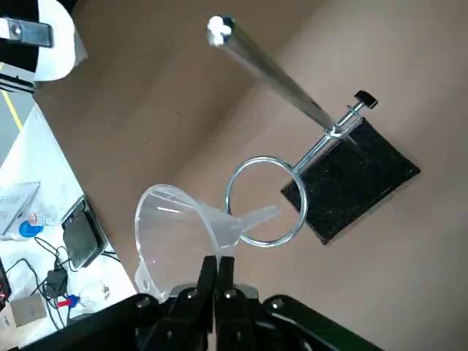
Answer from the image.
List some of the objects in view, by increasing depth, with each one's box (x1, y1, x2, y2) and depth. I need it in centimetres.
- metal ring stand: [208, 16, 377, 247], 8.1 cm
- black power adapter: [44, 267, 68, 298], 93.3 cm
- clear plastic bottle: [29, 211, 61, 226], 99.6 cm

